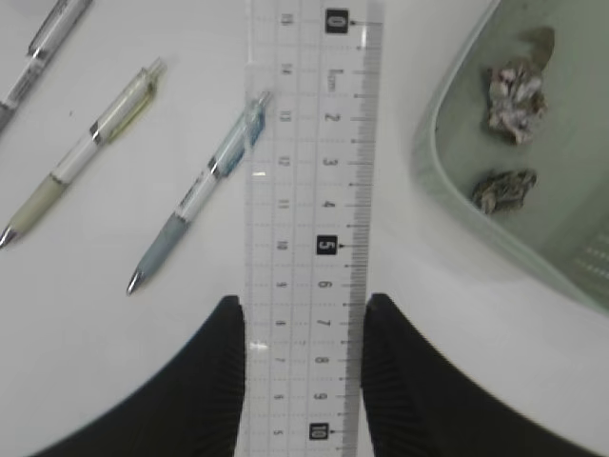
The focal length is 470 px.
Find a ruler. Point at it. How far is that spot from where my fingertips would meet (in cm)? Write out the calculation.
Where the fingertips would meet: at (301, 308), depth ≈ 12.1 cm
Ruler: at (306, 219), depth ≈ 11.7 cm
Forward = object depth - fingertip depth = 11.7 - 12.1 = -0.4 cm
Right of the fingertips ≈ 0.1 cm
Down from the fingertips ≈ -2.3 cm
Distance = √(forward² + right² + down²) = √((-0.4)² + 0.1² + (-2.3)²) = 2.3 cm
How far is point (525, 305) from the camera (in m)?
0.294
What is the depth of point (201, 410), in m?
0.071
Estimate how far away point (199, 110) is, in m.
0.298
